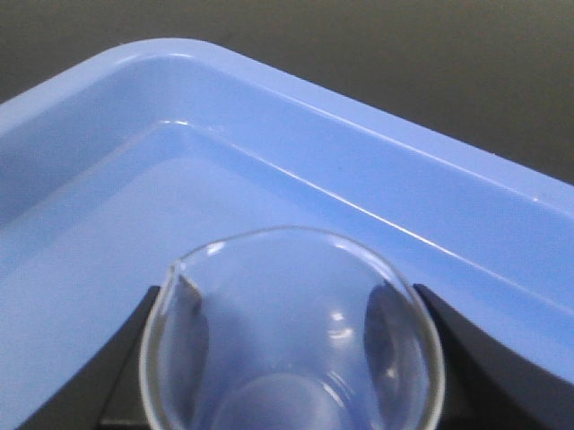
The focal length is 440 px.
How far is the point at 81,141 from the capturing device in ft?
0.586

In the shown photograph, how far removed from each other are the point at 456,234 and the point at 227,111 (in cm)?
10.3

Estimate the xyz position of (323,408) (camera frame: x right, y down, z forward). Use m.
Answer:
(0.010, 0.056, 0.119)

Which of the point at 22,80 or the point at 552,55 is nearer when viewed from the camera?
the point at 22,80

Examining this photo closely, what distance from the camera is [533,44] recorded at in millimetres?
277

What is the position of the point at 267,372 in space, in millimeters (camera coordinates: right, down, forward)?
(-5, 47, 122)

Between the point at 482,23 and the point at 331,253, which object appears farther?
the point at 482,23

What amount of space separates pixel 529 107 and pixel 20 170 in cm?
23.5

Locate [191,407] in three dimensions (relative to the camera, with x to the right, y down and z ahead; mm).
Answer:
(-20, 44, 96)

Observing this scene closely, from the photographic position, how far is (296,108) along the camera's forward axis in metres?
0.172

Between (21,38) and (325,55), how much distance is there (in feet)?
0.562

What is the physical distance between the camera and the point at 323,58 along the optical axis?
0.823 feet

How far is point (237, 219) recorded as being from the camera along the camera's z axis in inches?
6.89

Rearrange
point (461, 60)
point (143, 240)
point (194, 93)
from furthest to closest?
point (461, 60) → point (194, 93) → point (143, 240)

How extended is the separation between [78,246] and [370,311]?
4.45 inches

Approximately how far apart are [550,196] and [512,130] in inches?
3.33

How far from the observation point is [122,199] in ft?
0.593

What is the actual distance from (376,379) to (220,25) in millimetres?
230

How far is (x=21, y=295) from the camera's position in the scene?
15.0cm

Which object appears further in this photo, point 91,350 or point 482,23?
point 482,23

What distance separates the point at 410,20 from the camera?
0.942 ft

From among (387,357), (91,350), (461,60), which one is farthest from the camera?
(461,60)

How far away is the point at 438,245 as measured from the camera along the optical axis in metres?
0.163
